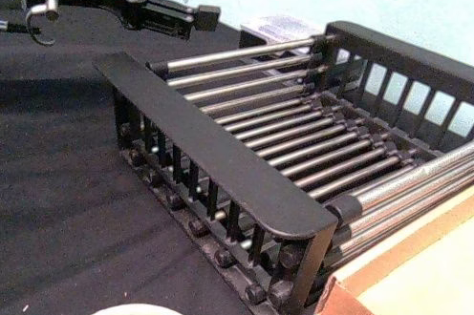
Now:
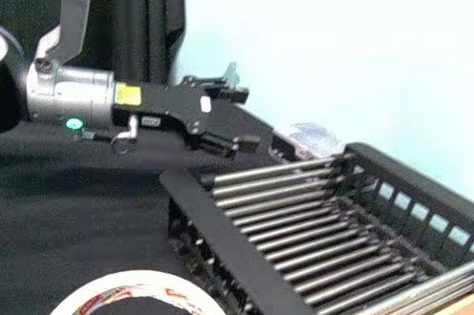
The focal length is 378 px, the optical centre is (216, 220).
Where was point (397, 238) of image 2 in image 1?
[391, 130]
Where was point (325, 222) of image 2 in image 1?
[307, 120]
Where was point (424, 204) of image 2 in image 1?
[424, 82]
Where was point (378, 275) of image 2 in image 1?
[374, 170]
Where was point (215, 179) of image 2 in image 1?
[168, 65]
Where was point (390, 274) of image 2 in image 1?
[386, 169]
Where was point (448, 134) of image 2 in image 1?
[448, 0]
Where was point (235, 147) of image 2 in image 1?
[189, 19]
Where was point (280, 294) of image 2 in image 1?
[260, 175]
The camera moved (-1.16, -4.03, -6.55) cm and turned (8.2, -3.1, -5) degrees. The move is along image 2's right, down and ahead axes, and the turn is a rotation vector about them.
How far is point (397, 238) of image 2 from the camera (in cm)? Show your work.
Same point in image 1: (391, 130)
Lens distortion: small
With the camera's turn undone = (391, 130) rotated by (-8.2, 3.1, 5) degrees = (417, 200)
Shift in y = 200 - 238 = -38 px
Pixels from centre = 200 - 220 = -20 px
Depth = (focal length · move down - pixels from centre · move ahead) / shift = (378 · (-4.03) - (-20) · (-6.55)) / (-38) = (-1523.34 - 131) / (-38) = -1654.34 / (-38) = 43.5 cm
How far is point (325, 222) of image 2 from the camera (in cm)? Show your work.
Same point in image 1: (307, 120)
Lens distortion: small
With the camera's turn undone = (307, 120) rotated by (-8.2, 3.1, 5) degrees = (332, 184)
Shift in y = 184 - 222 = -38 px
Pixels from centre = 184 - 220 = -36 px
Depth = (focal length · move down - pixels from centre · move ahead) / shift = (378 · (-4.03) - (-36) · (-6.55)) / (-38) = (-1523.34 - 235.8) / (-38) = -1759.14 / (-38) = 46.3 cm
